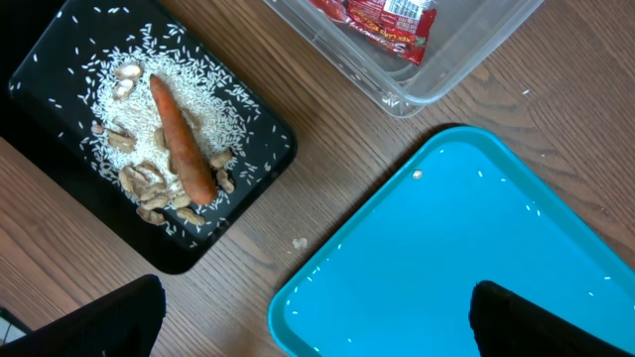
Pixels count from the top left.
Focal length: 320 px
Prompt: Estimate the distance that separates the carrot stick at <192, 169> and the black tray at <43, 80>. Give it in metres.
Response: about 0.180 m

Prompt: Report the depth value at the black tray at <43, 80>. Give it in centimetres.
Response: about 31.6 cm

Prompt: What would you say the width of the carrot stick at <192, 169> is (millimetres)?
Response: about 23 mm

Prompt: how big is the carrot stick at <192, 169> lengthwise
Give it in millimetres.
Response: about 133 mm

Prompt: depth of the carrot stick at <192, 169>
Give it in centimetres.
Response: about 29.9 cm

